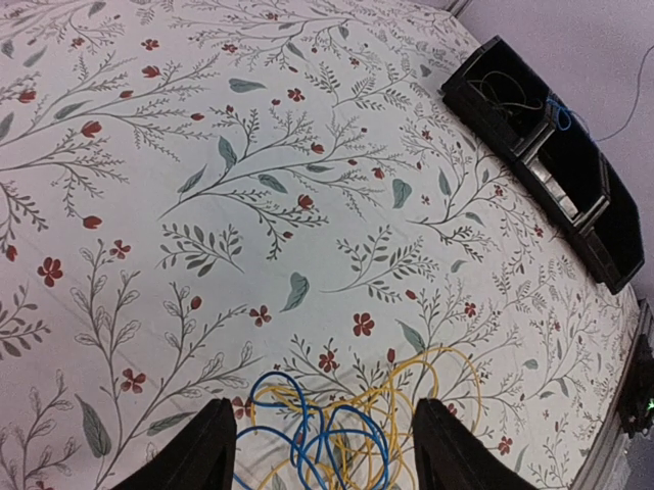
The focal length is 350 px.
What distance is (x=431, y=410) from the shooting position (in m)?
0.082

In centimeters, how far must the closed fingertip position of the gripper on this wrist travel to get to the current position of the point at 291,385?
10.3

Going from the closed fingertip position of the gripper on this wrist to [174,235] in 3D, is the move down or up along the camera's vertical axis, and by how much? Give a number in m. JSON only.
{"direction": "up", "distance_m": 0.055}

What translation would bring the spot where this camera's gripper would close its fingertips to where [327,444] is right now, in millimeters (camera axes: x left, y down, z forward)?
(-2, 69, 88)

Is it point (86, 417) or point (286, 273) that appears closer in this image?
point (86, 417)

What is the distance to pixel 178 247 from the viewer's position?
19.6 cm

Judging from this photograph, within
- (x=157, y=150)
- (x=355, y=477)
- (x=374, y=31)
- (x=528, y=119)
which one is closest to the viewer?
(x=355, y=477)

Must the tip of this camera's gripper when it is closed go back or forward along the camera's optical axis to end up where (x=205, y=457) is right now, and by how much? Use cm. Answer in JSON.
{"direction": "back", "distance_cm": 2.4}

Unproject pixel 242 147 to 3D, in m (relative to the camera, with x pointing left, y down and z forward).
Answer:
(0.059, -0.068, 0.243)

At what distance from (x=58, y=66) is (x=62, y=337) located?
218mm

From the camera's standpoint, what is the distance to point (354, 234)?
0.251 m

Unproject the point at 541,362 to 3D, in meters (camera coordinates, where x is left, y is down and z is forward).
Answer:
(-0.211, 0.119, 0.280)

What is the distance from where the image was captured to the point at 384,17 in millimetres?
437

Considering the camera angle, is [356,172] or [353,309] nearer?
[353,309]

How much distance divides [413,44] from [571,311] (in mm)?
410

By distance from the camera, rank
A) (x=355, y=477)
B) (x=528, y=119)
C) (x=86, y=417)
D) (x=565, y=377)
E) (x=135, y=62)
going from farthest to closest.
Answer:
(x=528, y=119)
(x=565, y=377)
(x=135, y=62)
(x=355, y=477)
(x=86, y=417)

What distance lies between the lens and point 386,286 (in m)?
0.244

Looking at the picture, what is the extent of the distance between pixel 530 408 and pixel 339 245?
0.232 metres

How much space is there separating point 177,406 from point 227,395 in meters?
0.029

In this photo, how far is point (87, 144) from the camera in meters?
0.195

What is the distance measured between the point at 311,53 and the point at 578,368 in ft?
1.488

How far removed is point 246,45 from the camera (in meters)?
0.292

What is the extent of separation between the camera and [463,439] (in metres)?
0.067

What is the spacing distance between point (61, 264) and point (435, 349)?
0.830 ft

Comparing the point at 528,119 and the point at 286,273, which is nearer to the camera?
the point at 286,273

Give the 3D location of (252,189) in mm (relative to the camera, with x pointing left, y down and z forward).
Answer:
(48, -35, 233)

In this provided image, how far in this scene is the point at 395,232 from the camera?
26.7 cm
